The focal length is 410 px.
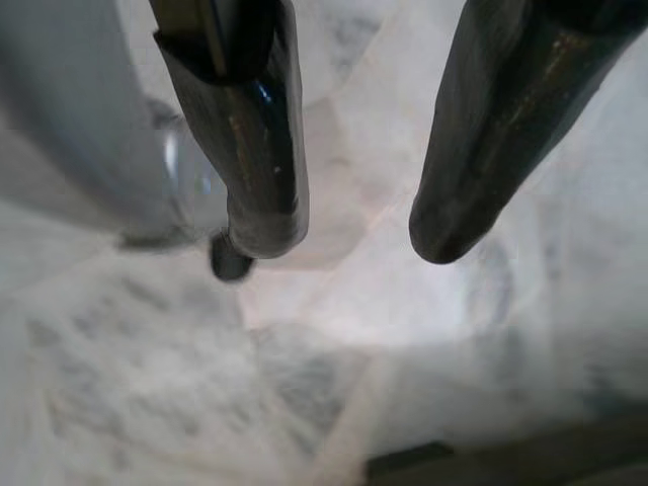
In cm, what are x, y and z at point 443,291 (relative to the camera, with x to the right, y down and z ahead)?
(17.3, 7.3, 61.4)

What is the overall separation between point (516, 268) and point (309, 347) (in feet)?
1.114

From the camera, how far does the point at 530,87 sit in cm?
5.3

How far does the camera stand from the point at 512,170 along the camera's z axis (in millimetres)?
62

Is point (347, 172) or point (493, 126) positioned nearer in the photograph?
point (493, 126)

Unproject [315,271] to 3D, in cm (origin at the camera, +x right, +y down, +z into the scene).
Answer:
(-1.8, 4.4, 61.5)

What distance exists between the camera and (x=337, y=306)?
615 millimetres

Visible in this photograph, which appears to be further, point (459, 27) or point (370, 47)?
point (370, 47)

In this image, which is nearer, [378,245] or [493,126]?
[493,126]

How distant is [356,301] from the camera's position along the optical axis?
61.4 centimetres

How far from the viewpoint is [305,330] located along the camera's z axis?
0.615 m

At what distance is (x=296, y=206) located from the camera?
7.7 cm

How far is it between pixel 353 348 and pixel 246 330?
16.2 cm

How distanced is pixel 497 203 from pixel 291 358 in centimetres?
57.9

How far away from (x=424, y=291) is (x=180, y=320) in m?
0.364

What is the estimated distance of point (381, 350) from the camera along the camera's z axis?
61.5 centimetres

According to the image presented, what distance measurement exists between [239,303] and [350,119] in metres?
0.315

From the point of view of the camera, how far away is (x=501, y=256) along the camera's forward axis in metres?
0.629

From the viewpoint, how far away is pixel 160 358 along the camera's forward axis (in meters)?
0.613

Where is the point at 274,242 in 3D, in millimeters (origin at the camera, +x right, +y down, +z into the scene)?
(-11, 0, 89)
